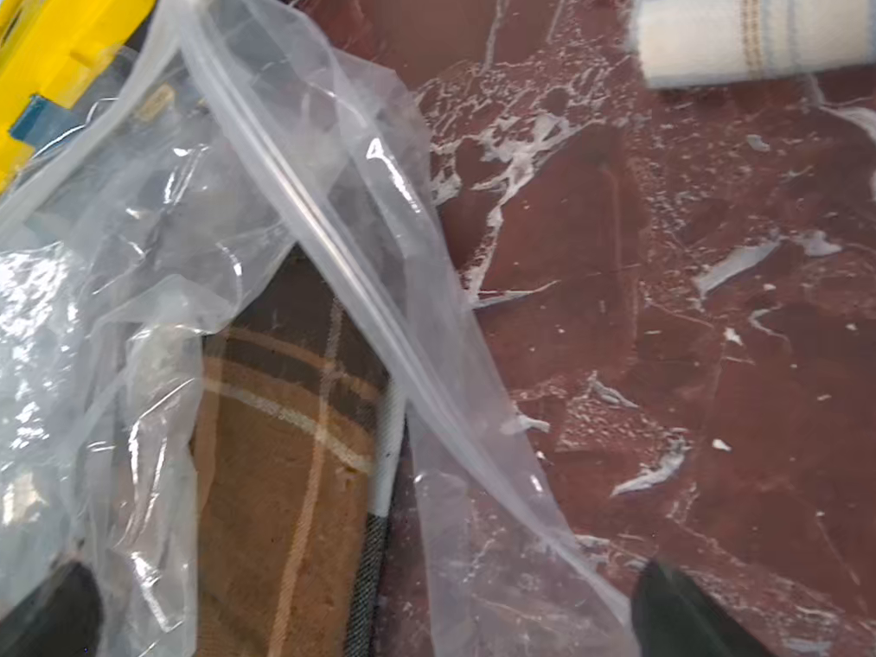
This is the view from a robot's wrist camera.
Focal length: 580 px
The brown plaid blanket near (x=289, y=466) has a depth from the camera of 309 millimetres.
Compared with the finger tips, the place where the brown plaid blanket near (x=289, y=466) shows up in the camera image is higher.
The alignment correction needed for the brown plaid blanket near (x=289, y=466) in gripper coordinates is 40 millimetres to the left and 142 millimetres down.
